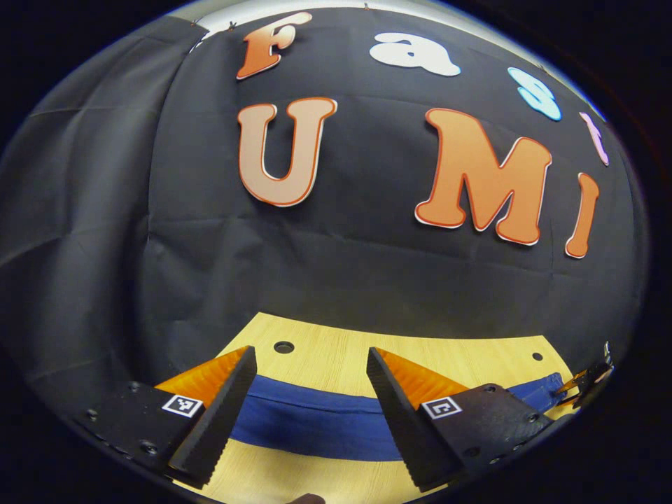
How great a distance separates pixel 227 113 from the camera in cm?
37.3

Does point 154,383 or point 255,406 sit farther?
point 154,383

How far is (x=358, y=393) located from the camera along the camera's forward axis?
39.5 centimetres

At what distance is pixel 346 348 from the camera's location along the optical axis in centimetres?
53.6

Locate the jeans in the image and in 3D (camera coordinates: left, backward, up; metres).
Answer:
[313, 423], at (0.030, -0.296, -0.360)

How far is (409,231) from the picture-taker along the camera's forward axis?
1.454ft

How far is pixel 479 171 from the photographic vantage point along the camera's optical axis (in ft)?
1.194

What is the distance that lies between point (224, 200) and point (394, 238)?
0.393 m

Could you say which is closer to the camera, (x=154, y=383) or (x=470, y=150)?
(x=470, y=150)

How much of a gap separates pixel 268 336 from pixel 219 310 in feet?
0.608

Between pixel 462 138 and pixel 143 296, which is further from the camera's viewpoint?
pixel 143 296

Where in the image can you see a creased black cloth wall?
(97, 245)

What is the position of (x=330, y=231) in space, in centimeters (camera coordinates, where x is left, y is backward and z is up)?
(1.0, -46.2, 4.9)

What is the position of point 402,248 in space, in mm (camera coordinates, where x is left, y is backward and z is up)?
(-142, -460, 8)

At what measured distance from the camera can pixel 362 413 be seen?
1.093ft

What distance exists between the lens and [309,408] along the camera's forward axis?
0.334 m

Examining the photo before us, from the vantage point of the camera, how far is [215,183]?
0.443 meters

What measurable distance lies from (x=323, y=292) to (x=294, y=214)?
0.736 ft

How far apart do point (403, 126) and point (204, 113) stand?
1.475ft

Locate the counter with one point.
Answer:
(453,357)
